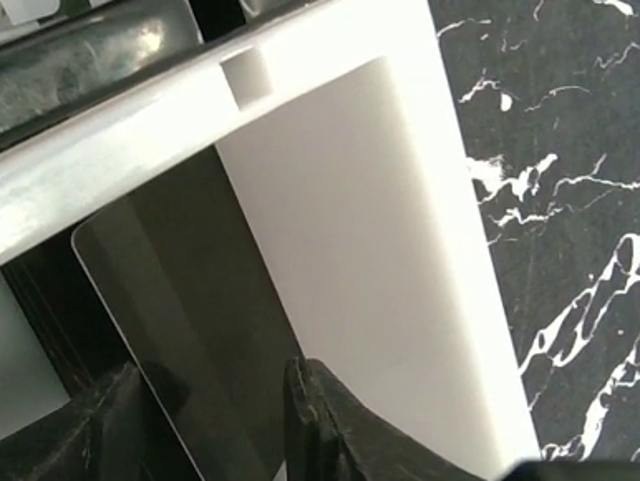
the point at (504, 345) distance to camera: 13.1 centimeters
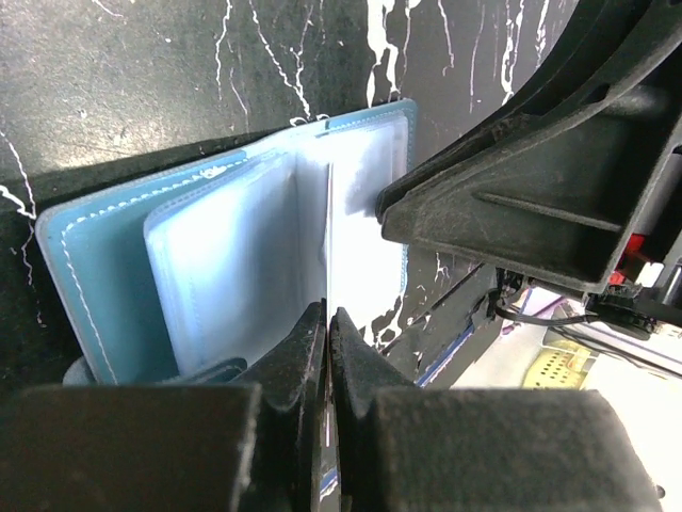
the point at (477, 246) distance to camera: 15.7 centimeters
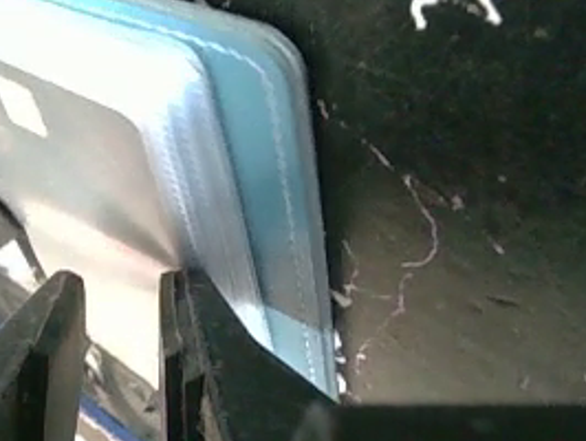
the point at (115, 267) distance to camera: 16.4 centimeters
